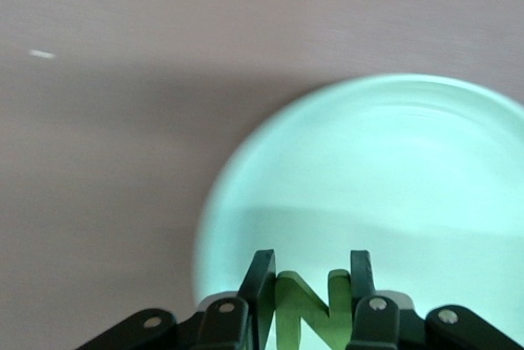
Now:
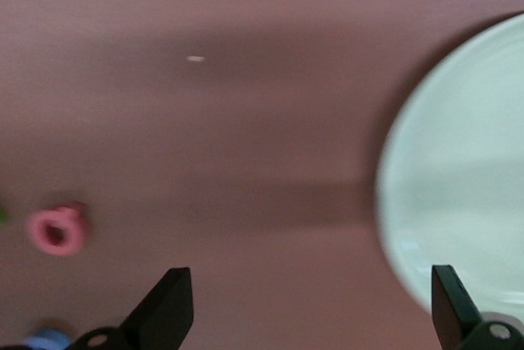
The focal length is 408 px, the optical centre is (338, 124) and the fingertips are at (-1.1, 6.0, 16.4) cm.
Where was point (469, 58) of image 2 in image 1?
[327, 107]
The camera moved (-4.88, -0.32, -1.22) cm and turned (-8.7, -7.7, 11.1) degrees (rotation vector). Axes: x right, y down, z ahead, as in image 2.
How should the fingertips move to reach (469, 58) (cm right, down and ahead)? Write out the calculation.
Match in image 1: (327, 107)
Lens distortion: small
With the camera's turn undone = (327, 107) rotated by (8.7, 7.7, -11.1) degrees = (373, 41)
Shift in x = 373 - 469 = -96 px
Pixels from centre = 373 - 338 = 35 px
Depth = (focal length · move right - pixels from centre · move ahead) / shift = (408 · (-4.88) - 35 · (-1.22)) / (-96) = (-1991.04 - (-42.7)) / (-96) = -1948.34 / (-96) = 20.3 cm
Right of the camera = (x - centre x) · depth / focal length = (469 - 338) · 20.3 / 408 = 6.5 cm
Down from the camera = (y - centre y) · depth / focal length = (58 - 124) · 20.3 / 408 = -3.3 cm
Offset = (right, down, depth) - fingertips = (6.5, -3.3, 20.3) - (-1.1, 6.0, 16.4) = (7.6, -9.3, 3.9) cm
Between the fingers? no
